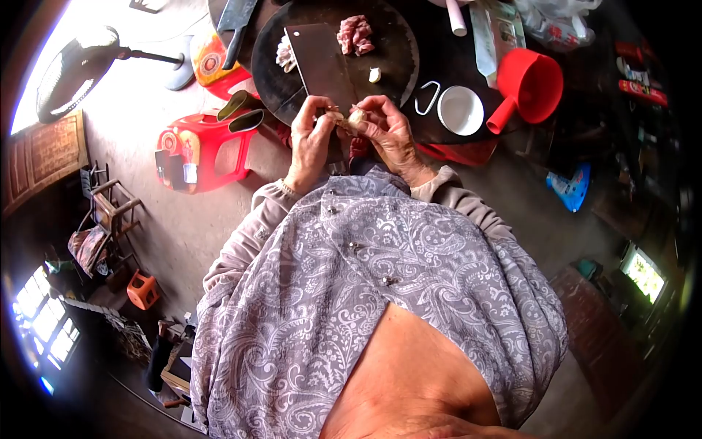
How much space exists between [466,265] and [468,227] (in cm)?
4.7

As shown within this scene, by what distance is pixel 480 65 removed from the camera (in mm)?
416

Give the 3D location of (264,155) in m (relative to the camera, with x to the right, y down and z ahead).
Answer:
(-0.484, -0.346, 1.214)

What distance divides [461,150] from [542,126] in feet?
2.776

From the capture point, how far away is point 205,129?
0.750m

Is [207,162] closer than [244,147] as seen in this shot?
Yes

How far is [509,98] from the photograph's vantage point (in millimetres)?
371

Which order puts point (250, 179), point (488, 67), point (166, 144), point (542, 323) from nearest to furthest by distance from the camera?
point (542, 323)
point (488, 67)
point (166, 144)
point (250, 179)

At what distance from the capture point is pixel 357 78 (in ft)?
1.405

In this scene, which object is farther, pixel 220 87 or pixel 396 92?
pixel 220 87

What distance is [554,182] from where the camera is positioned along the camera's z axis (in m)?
1.188

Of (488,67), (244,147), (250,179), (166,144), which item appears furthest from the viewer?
(250,179)

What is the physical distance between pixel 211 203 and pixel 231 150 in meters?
0.416

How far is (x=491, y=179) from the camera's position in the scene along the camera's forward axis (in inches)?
53.84

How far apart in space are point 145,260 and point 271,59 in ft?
7.712

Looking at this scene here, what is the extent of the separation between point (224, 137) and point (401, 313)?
97.4 cm

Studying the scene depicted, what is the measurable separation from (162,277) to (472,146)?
2.637 m

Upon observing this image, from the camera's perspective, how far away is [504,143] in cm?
120.2

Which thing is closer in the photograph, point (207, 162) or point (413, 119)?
point (413, 119)

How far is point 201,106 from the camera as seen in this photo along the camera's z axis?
3.418ft

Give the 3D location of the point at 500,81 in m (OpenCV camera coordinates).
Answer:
(0.385, -0.337, 0.395)

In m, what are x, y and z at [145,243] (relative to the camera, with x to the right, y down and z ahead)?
(-1.854, 0.252, 1.435)

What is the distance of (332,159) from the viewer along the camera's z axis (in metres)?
0.338
